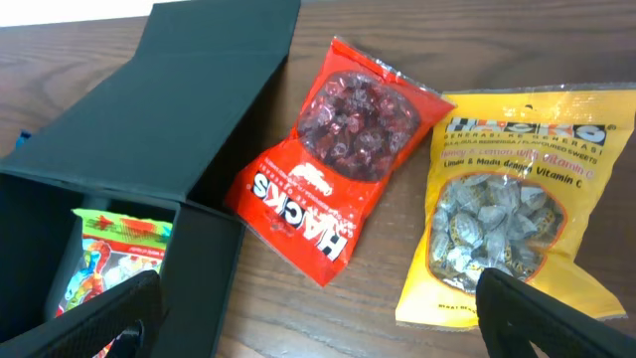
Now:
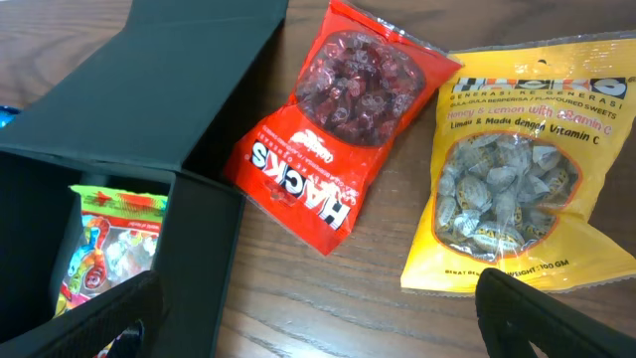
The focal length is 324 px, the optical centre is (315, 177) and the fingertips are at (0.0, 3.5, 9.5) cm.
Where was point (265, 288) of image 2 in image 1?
[262, 317]
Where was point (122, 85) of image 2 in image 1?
[131, 113]
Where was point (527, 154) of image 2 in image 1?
[515, 194]
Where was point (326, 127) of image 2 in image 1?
[325, 161]
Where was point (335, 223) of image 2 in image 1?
[332, 254]
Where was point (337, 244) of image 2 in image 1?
[334, 274]
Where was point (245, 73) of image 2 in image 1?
[250, 107]
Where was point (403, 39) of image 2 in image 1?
[400, 80]
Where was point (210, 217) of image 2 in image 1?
[211, 245]
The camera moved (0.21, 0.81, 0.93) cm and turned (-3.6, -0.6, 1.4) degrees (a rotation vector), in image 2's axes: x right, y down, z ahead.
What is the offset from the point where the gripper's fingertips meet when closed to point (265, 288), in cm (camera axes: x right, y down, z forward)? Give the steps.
Match in image 1: (262, 317)
Lens distortion: small
Without the rotation = (262, 317) rotated by (3.6, 0.6, -1.4) degrees = (270, 294)
Shift in y = 294 - 288 = 6 px, too small to triangulate
Estimated depth: about 24.6 cm
Right of the camera = (x - centre x) * depth / focal length = (265 - 315) * 24.6 / 324 = -3.8 cm
Down from the camera = (y - centre y) * depth / focal length = (288 - 177) * 24.6 / 324 = 8.4 cm
From the fingertips = (right, down, depth) - fingertips = (-3.8, 8.4, 24.6) - (0.0, 3.5, 9.5) = (-3.8, 4.9, 15.1) cm
Is that point where the fingertips would close? no
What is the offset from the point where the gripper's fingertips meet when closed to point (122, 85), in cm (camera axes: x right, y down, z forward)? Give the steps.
Match in image 1: (131, 113)
Lens distortion: small
Without the rotation = (131, 113) rotated by (3.6, 0.6, -1.4) degrees = (131, 97)
Shift in y = 97 - 85 = 12 px
Pixels from centre = 97 - 177 = -80 px
Depth = (focal length * move down - pixels from centre * move ahead) / shift = (324 * 0.81 - (-80) * 0.93) / 12 = (262.44 - (-74.4)) / 12 = 336.84 / 12 = 28.1 cm
Right of the camera: about -16.9 cm
Down from the camera: about -8.1 cm
From the fingertips = (right, down, depth) - fingertips = (-16.9, -8.1, 28.1) - (0.0, 3.5, 9.5) = (-16.9, -11.6, 18.6) cm
Is that point where the fingertips would close? no
